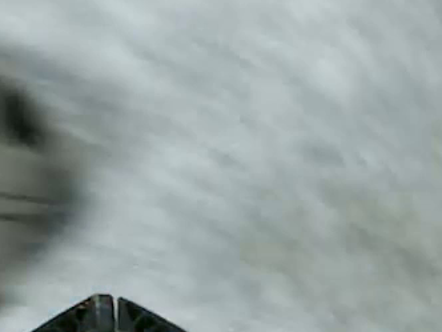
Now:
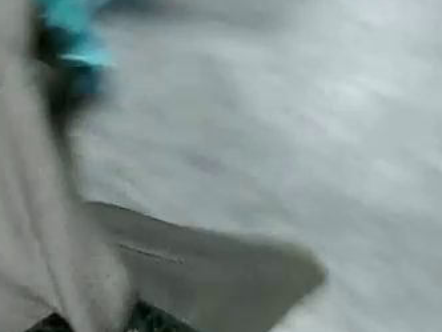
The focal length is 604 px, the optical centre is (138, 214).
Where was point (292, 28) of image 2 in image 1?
out of view
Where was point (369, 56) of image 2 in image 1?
out of view
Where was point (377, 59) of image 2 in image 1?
out of view
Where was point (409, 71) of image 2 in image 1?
out of view
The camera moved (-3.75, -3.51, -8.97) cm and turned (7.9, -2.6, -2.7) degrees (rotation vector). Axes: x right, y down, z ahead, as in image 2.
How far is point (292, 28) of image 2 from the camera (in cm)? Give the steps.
Same point in image 1: out of view, so can't triangulate
Estimated depth ≈ 25.1 cm
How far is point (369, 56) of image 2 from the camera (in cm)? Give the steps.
Same point in image 1: out of view, so can't triangulate
Estimated depth ≈ 25.2 cm
